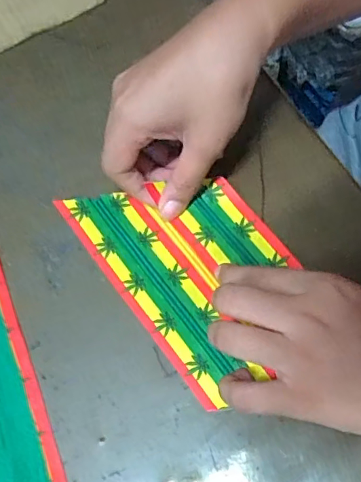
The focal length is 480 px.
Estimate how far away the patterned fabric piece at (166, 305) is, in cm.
30.1
